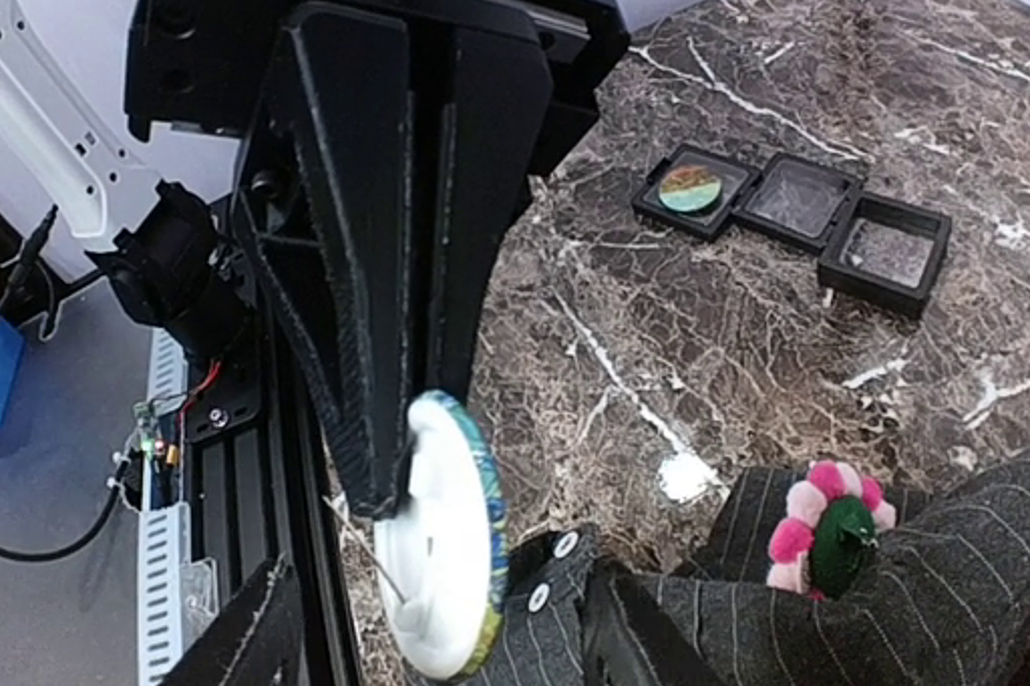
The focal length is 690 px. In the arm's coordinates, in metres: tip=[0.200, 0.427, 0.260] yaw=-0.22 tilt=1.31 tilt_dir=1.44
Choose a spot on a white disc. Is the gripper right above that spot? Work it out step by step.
White disc: pixel (445, 564)
Going straight down, the gripper lands at: (444, 591)
Error right in the image ≈ 0.004 m
Error up in the image ≈ 0.000 m
Image right, in the arm's axes = (cos(yaw), sin(yaw)) = (cos(-0.22), sin(-0.22)) = (0.976, -0.218)
Image up, in the arm's axes = (-sin(yaw), cos(yaw)) = (0.218, 0.976)
Move = error right × image right + error up × image up = 0.004 × (0.976, -0.218) + 0.000 × (0.218, 0.976) = (0.004, -0.001) m
Target = tip + move = (0.200, 0.427) + (0.004, -0.001) = (0.204, 0.426) m
Length of the move = √(0.004² + (-0.001)²) = 0.004 m
Lined up (within 0.02 m)? 0.004 < 0.02, so yes
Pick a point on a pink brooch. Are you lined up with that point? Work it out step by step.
Pink brooch: pixel (833, 534)
Going straight down, the gripper lands at: (444, 591)
Error right in the image ≈ 0.091 m
Error up in the image ≈ 0.045 m
Image right, in the arm's axes = (cos(yaw), sin(yaw)) = (cos(-0.22), sin(-0.22)) = (0.976, -0.218)
Image up, in the arm's axes = (-sin(yaw), cos(yaw)) = (0.218, 0.976)
Move = error right × image right + error up × image up = 0.091 × (0.976, -0.218) + 0.045 × (0.218, 0.976) = (0.099, 0.024) m
Target = tip + move = (0.200, 0.427) + (0.099, 0.024) = (0.299, 0.451) m
Length of the move = √(0.099² + 0.024²) = 0.102 m
Lined up (within 0.02 m)? 0.102 ≥ 0.02, so no
